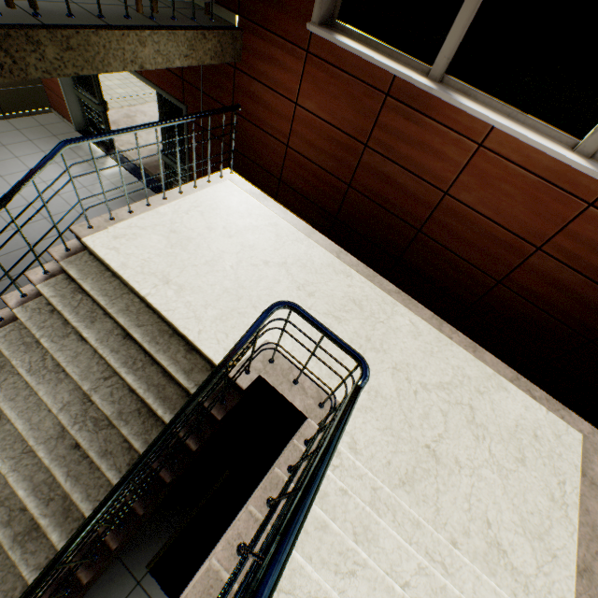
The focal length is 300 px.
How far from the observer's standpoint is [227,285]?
3.39 m

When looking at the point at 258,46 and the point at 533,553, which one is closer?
the point at 533,553

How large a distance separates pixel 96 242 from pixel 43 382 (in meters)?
1.53

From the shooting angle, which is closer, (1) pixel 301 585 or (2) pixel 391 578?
(1) pixel 301 585

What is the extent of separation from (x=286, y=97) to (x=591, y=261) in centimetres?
354

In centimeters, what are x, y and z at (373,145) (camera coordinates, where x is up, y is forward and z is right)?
(166, 323, 80)

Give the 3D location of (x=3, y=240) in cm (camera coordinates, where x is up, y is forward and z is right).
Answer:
(98, 502, -496)

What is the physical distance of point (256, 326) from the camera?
2094 millimetres

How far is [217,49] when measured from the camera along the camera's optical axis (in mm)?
3309

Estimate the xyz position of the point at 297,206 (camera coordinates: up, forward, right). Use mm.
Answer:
(1348, 4336, -20)

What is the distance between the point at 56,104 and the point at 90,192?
307cm

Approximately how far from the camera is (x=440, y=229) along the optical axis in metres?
3.29

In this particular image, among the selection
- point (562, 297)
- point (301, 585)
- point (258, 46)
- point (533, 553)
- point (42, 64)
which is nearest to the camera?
point (301, 585)

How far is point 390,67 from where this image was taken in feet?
8.78

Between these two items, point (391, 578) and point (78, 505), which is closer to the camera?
point (391, 578)

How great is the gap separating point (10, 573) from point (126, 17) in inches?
201

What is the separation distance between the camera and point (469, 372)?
3486mm

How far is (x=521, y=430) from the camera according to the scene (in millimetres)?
3188

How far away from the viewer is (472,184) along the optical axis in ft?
9.43

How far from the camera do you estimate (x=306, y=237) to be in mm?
4223

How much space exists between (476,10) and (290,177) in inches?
95.1

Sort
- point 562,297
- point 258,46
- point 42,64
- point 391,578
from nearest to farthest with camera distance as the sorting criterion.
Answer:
point 391,578
point 42,64
point 562,297
point 258,46

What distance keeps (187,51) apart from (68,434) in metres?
4.03
